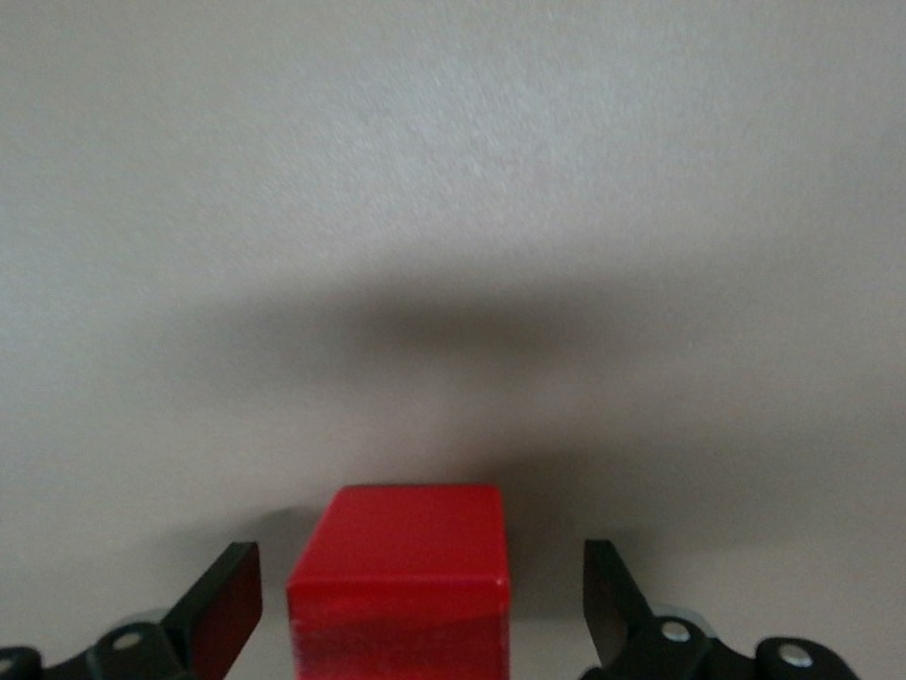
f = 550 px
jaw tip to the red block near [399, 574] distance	44mm
